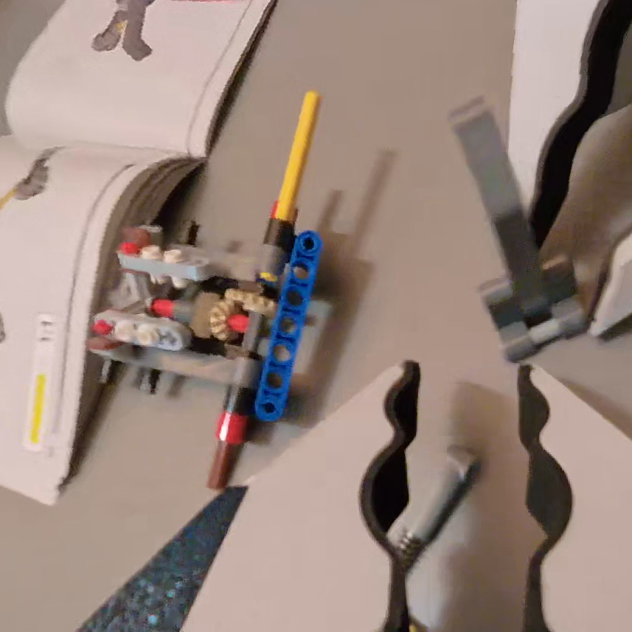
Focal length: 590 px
Operator: So how far away from us is the blue-and-yellow geared lego sub-assembly located at x=239, y=292 in this picture? Use a full sentence.
Robot: The camera sees the blue-and-yellow geared lego sub-assembly located at x=239, y=292 at a depth of 19.2cm.
Operator: If I'm looking through this camera, how far away is the bent grey lego beam assembly located at x=518, y=254? Use a full sentence.
Robot: The scene depth at the bent grey lego beam assembly located at x=518, y=254 is 13.2cm.
Operator: In this picture, how far from the camera is the spot at x=244, y=417? Use a full sentence.
Robot: The distance from the camera to the spot at x=244, y=417 is 18.3cm.
Operator: What distance is the open instruction booklet located at x=69, y=201 from the camera at? Use a full sentence.
Robot: In camera coordinates, the open instruction booklet located at x=69, y=201 has a depth of 23.7cm.
